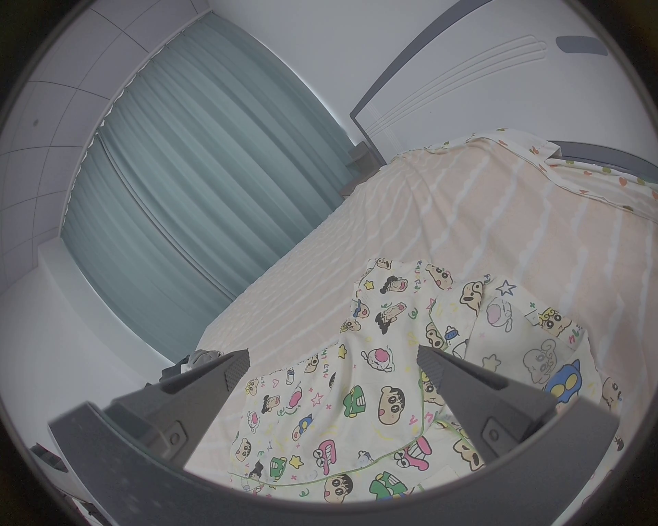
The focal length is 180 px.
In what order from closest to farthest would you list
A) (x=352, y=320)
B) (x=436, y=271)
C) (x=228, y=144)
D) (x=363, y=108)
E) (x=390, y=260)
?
(x=436, y=271)
(x=352, y=320)
(x=390, y=260)
(x=363, y=108)
(x=228, y=144)

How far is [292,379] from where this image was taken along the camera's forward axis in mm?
329

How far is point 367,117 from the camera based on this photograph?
86.1cm

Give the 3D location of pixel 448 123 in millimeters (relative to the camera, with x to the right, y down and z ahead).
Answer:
(457, -530, 481)

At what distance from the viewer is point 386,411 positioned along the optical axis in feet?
0.581

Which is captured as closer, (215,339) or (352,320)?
(352,320)

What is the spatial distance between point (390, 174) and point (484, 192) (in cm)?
40.3

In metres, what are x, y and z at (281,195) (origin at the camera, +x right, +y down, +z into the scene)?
(-0.376, -0.551, 1.373)

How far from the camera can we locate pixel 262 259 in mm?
1530

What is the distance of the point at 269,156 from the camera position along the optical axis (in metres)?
1.243

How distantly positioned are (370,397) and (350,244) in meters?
0.485

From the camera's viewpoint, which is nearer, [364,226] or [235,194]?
[364,226]

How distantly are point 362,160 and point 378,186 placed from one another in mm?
827

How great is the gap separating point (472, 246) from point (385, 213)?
1.015ft

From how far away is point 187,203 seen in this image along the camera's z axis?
48.41 inches

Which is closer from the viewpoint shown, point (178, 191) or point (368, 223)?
point (368, 223)

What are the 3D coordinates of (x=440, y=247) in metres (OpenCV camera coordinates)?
(0.210, -0.029, 0.296)

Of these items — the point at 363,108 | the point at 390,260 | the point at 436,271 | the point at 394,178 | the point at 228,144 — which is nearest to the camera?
the point at 436,271

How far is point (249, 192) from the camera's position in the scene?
4.303ft

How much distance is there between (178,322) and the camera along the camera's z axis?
5.188 ft

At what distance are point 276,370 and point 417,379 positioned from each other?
0.336 m

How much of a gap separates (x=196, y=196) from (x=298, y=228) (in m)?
0.928

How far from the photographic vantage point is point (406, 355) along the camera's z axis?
0.705 feet
